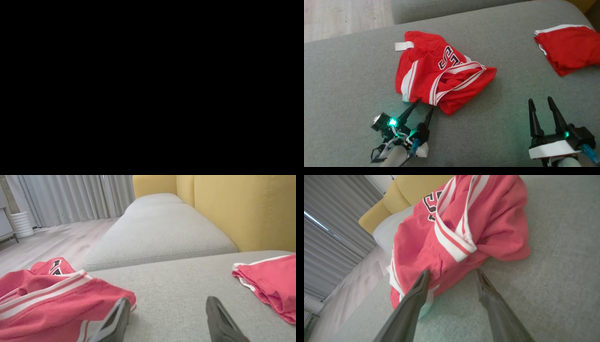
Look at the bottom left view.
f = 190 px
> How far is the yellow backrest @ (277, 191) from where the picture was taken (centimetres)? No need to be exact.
51 centimetres
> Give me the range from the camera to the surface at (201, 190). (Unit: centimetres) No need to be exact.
131 centimetres
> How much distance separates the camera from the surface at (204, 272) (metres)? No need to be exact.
0.37 metres
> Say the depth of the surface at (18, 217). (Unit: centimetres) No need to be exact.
307 centimetres
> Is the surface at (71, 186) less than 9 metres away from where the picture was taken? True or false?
true
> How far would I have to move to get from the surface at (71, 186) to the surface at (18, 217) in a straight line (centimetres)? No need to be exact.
106 centimetres
